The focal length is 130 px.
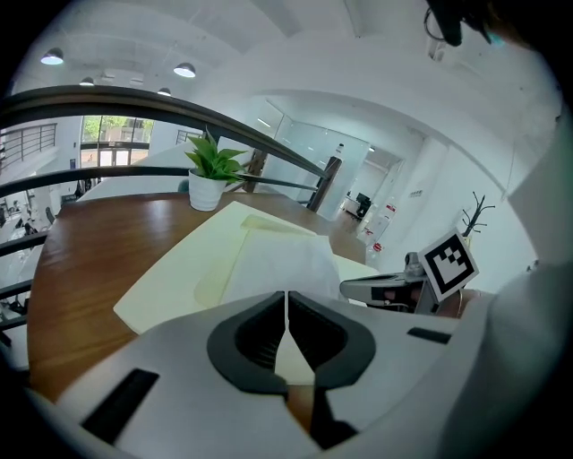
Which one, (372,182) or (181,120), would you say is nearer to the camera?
(181,120)

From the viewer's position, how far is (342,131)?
9.750ft

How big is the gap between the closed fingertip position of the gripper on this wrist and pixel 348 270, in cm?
31.9

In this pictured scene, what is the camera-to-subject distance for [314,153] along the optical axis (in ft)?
11.643

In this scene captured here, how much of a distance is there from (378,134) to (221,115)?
3676 millimetres

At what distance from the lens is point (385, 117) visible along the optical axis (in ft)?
6.647

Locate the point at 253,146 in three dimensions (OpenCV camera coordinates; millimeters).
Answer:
(-149, -388, 578)

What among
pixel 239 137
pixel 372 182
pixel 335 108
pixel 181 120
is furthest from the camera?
pixel 372 182

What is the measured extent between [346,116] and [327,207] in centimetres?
242.0

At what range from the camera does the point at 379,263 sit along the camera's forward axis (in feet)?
5.526

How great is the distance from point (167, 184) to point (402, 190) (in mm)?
3850

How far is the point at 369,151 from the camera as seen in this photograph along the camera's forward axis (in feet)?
10.344

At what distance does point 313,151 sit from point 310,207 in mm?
2697

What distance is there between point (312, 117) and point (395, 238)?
3.687 meters

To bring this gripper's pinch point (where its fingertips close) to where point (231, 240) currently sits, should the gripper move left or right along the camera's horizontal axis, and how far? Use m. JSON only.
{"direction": "left", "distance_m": 0.094}

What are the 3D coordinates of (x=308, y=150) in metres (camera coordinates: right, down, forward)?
(0.676, -2.293, 3.618)

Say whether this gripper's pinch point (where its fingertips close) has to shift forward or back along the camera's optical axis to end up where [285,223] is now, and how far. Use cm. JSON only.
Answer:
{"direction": "forward", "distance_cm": 23.6}

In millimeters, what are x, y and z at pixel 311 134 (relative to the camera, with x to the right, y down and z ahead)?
(753, -2760, 3458)

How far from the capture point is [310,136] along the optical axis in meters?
3.491

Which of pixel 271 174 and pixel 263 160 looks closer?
pixel 263 160

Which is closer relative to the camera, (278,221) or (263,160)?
(278,221)

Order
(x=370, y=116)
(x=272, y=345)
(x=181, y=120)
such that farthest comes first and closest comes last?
(x=370, y=116), (x=181, y=120), (x=272, y=345)

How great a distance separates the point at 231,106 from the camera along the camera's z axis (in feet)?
8.094

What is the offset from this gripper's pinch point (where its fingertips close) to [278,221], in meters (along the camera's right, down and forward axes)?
(-0.024, -0.070, 0.228)

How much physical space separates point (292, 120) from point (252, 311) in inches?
196.92

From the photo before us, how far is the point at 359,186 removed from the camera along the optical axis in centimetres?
384.6

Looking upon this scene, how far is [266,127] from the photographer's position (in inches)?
133.16
